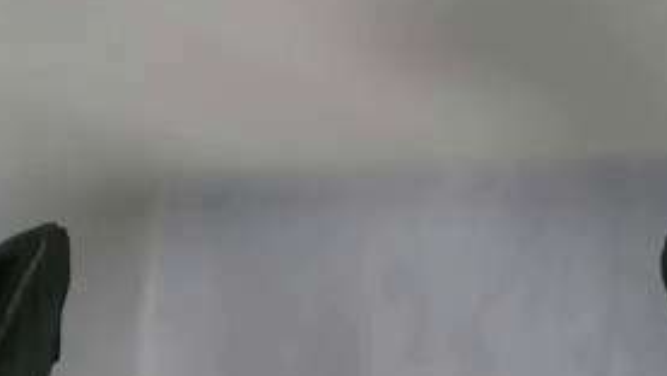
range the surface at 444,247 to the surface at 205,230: 30.7 cm
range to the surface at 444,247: 75.7 cm
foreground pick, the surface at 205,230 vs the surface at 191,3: the surface at 191,3
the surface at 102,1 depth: 33.2 cm
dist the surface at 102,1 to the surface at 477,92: 19.7 cm
